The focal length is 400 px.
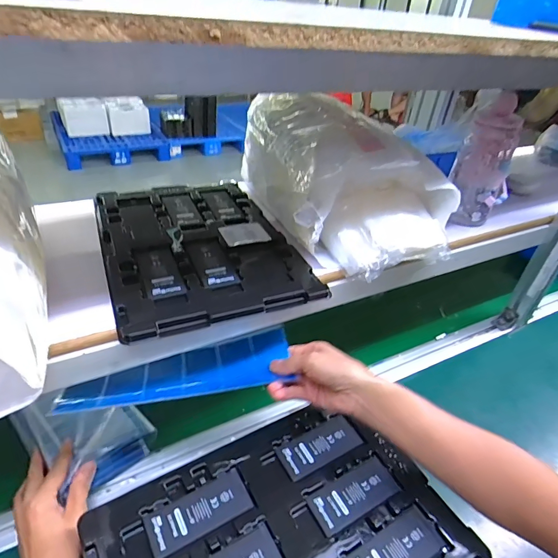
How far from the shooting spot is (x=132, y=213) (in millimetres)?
570

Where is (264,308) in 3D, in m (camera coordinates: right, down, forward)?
(-0.015, 0.032, 0.430)

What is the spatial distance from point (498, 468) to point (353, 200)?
0.324m

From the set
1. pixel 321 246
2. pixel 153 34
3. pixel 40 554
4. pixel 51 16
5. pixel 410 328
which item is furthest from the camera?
pixel 410 328

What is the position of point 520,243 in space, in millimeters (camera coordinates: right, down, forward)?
(464, -69, 763)

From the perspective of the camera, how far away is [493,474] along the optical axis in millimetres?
375

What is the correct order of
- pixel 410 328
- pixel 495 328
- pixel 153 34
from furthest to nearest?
pixel 410 328 → pixel 495 328 → pixel 153 34

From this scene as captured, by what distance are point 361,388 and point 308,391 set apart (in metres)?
0.069

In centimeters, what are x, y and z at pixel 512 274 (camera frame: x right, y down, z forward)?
(60.7, -1.1, 103.4)

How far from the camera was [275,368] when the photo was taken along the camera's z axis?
47.5 centimetres

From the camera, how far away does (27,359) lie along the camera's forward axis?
0.992 ft

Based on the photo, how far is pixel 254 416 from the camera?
1.946 feet

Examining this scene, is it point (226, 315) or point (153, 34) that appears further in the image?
point (226, 315)

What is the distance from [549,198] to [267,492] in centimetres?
65.3

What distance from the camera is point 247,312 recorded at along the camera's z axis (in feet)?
1.399

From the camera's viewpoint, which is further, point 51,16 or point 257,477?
point 257,477

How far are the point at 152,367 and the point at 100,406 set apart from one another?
0.243 ft

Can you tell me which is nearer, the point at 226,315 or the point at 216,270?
the point at 226,315

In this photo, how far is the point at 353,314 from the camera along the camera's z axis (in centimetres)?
99.1

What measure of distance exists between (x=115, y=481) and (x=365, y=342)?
645 mm

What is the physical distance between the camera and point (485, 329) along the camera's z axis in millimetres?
802

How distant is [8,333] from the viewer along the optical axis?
0.946ft

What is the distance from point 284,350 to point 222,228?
188 mm
